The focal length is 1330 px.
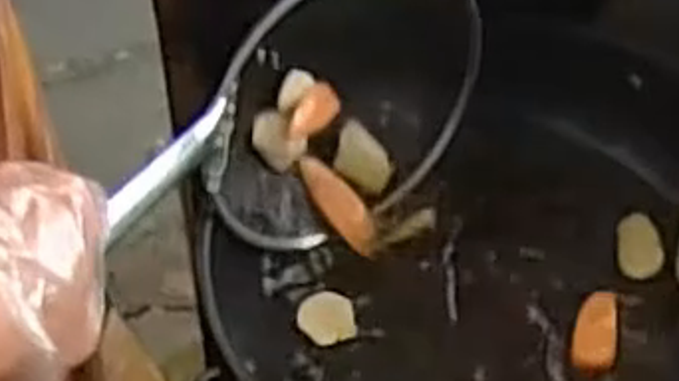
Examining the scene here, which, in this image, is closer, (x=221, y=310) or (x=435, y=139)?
(x=221, y=310)

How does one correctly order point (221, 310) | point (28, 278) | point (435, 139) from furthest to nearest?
1. point (435, 139)
2. point (221, 310)
3. point (28, 278)

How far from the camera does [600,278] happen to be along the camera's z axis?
78.9 cm

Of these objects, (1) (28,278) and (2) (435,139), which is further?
(2) (435,139)

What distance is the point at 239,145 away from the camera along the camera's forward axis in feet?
2.553

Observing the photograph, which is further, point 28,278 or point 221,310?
point 221,310

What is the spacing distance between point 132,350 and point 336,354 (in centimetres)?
40.9

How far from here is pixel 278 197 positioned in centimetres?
79.5

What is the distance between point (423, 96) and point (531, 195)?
3.68 inches

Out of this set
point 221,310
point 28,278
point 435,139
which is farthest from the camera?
point 435,139

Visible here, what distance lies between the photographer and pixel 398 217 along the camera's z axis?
2.663 feet

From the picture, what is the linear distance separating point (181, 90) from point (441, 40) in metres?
0.168

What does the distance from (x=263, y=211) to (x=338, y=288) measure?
64 mm

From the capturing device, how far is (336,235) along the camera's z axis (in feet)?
2.626

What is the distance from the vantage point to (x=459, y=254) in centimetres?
80.1

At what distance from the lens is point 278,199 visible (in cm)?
79.5

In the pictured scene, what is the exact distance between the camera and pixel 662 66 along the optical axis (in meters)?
0.825

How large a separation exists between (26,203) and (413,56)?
0.407m

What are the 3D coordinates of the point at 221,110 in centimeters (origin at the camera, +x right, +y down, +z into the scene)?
(-6.1, -4.2, 69.1)

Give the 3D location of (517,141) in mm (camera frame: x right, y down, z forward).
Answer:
(110, -30, 823)

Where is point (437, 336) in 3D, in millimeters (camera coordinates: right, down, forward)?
(57, 84, 769)

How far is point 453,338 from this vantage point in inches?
30.24

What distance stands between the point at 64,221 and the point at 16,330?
53mm
